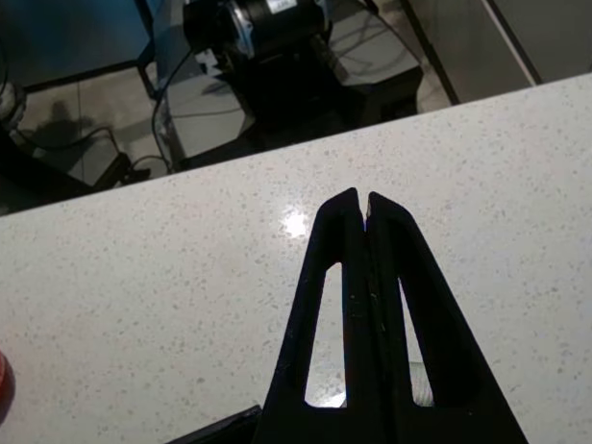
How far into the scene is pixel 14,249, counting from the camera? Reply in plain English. About 49.8 centimetres from the camera.
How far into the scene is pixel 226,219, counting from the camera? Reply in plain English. About 49.3 centimetres from the camera.
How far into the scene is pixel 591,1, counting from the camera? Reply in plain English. About 82.5 centimetres from the camera.
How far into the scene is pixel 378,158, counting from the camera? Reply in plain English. About 50.9 centimetres from the camera.
